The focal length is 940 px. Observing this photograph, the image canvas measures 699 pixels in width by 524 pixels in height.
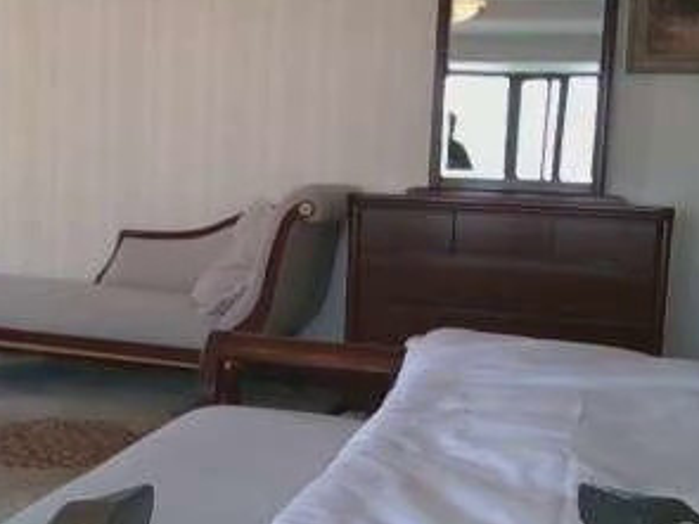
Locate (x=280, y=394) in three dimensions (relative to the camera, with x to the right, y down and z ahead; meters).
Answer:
(-0.287, 0.552, 3.854)

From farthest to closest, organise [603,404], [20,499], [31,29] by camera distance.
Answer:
[31,29], [20,499], [603,404]

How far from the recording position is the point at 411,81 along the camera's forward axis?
3.915 metres

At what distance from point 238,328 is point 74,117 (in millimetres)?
1556

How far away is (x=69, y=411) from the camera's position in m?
3.474

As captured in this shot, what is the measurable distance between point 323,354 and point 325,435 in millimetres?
240

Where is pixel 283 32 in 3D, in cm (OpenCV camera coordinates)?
(-28.8, -98.7, 403.2)

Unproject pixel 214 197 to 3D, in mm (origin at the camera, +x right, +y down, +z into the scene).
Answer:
(-606, -285, 4172)

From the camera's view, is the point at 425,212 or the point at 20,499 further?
the point at 425,212

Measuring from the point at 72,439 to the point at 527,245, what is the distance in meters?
1.732

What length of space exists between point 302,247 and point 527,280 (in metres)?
0.831

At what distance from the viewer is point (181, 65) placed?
13.659ft

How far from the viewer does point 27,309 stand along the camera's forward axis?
3663mm

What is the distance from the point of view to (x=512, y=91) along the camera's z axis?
3782 millimetres

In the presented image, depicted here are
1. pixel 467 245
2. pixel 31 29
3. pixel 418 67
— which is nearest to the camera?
pixel 467 245

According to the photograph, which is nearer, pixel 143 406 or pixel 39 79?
pixel 143 406

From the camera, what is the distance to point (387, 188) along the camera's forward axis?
3.971m

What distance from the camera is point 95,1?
4.242 metres

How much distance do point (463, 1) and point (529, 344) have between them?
7.623 feet

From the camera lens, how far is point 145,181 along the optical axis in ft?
13.940

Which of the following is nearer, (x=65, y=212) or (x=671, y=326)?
(x=671, y=326)

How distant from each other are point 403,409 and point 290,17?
9.617 feet

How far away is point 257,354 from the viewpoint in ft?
6.740
